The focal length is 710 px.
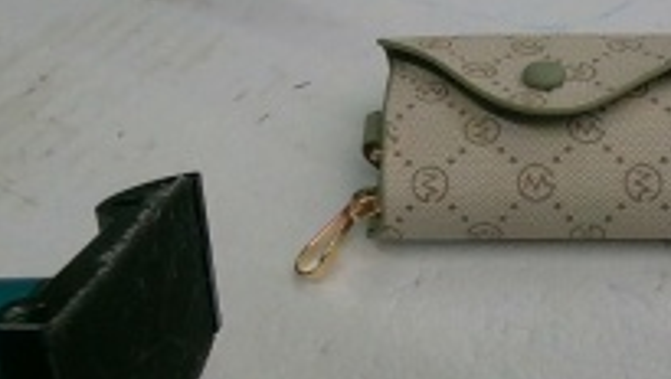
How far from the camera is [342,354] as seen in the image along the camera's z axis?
6.24 inches

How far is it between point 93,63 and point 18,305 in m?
0.19

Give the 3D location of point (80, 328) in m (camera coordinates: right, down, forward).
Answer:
(-0.026, 0.015, 0.076)

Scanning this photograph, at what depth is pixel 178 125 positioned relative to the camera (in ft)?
0.74

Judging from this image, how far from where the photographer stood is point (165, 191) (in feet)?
0.33

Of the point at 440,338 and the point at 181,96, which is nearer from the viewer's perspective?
the point at 440,338

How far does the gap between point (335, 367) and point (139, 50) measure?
5.82 inches

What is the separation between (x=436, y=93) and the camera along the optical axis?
17.6cm

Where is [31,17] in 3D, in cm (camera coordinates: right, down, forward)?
(-11.1, -6.2, 28.4)

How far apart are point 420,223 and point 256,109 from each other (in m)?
0.08

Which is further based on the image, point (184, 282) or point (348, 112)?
point (348, 112)

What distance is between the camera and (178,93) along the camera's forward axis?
237mm

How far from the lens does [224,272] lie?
181mm

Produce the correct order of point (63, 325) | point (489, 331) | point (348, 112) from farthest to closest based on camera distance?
point (348, 112)
point (489, 331)
point (63, 325)

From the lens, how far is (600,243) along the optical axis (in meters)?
0.17

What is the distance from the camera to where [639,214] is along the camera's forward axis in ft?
0.51

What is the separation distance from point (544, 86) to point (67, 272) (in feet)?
0.38

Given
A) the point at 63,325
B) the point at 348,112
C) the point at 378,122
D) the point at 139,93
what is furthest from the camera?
the point at 139,93

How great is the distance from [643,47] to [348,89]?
9.0 cm

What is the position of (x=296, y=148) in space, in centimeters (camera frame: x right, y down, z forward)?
(-1.1, -1.1, 21.0)

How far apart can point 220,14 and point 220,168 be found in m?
0.08

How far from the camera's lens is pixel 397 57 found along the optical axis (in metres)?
0.19

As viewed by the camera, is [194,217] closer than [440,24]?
Yes
